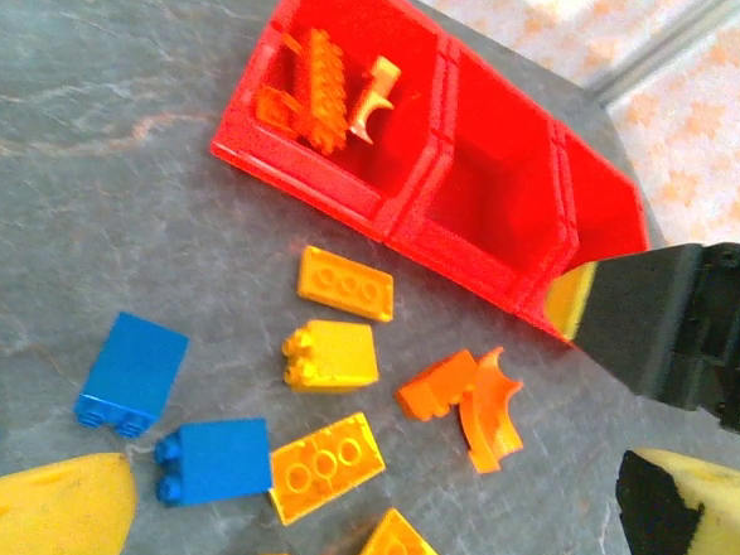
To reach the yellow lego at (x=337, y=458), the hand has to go left.
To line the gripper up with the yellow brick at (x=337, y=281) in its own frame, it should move 2.2 centimetres left and 5.8 centimetres down.
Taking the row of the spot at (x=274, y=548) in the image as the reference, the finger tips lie above it.
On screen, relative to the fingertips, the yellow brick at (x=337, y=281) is higher.
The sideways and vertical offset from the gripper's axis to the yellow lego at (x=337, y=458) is 1.8 centimetres left and 11.3 centimetres down.
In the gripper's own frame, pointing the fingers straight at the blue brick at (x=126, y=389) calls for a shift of 9.9 centimetres left and 5.0 centimetres down.
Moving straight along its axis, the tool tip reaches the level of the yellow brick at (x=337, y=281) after 21.4 centimetres.
